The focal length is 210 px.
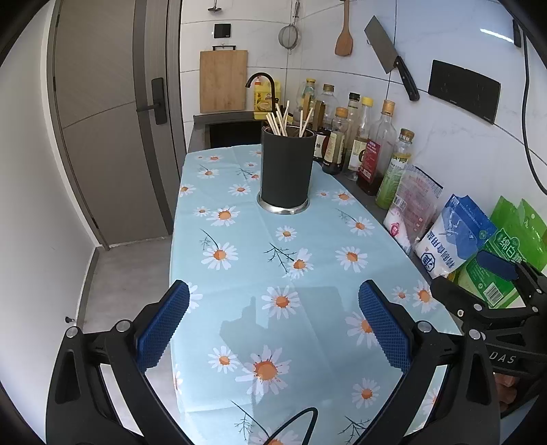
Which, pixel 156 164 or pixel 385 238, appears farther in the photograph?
pixel 156 164

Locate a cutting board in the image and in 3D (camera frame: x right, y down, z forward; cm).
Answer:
(223,80), at (-26.6, -74.9, 91.2)

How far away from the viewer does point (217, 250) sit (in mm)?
353

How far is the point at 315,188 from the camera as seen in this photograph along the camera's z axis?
0.525 meters

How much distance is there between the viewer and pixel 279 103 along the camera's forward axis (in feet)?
3.509

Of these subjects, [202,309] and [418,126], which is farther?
[418,126]

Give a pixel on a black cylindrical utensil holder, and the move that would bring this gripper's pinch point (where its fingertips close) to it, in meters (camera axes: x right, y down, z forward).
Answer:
(287, 167), offset (0.026, -0.135, 0.248)

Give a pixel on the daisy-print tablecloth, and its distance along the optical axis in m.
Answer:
(308, 240), 0.385 m

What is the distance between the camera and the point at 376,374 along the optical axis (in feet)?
0.644

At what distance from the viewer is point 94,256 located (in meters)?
1.237

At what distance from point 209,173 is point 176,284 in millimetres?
515

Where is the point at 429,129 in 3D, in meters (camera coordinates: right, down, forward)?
(0.347, -0.206, 0.338)

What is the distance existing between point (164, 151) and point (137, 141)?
0.189 metres

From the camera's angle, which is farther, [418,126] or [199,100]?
[199,100]

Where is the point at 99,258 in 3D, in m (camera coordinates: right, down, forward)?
(-1.431, 0.297, 1.278)

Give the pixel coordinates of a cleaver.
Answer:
(393,58)

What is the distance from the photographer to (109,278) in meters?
1.173

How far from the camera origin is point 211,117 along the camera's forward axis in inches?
39.94

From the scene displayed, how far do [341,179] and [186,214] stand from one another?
423 millimetres

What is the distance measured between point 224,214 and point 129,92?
104.2cm

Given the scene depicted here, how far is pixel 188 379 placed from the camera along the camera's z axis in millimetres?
188
